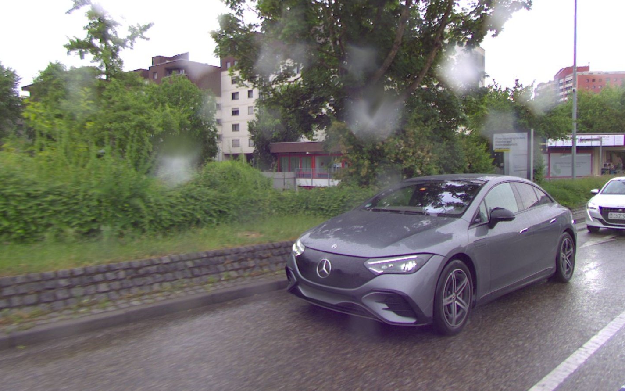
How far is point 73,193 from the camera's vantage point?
6245mm

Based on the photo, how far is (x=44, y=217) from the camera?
19.3ft

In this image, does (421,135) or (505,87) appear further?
(505,87)

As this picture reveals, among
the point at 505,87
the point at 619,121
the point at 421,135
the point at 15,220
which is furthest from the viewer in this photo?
the point at 619,121

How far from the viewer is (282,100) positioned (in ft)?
46.2

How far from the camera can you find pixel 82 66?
52.4 feet

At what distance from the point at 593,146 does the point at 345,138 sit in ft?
112

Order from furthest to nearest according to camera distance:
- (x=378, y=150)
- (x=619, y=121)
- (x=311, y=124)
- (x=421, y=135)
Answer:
(x=619, y=121), (x=311, y=124), (x=421, y=135), (x=378, y=150)

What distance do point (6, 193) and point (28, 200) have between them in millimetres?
282

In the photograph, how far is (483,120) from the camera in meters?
18.4

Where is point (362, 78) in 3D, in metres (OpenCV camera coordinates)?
(1.23, -2.78, 10.66)

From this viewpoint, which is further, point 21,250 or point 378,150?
point 378,150

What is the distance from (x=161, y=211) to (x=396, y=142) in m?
5.95

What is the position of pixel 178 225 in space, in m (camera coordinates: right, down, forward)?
(-2.39, 0.51, 7.65)

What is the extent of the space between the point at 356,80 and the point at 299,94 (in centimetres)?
406

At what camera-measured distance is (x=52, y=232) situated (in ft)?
16.1

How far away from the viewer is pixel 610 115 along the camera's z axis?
56860 millimetres

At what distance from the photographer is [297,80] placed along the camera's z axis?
14.8 meters

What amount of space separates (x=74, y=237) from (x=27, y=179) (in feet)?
3.75

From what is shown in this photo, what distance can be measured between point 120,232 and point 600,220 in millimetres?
11360

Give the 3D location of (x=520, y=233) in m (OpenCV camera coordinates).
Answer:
(2.39, 0.41, 5.21)

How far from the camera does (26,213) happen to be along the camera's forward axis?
5814 mm

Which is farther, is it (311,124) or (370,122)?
(311,124)
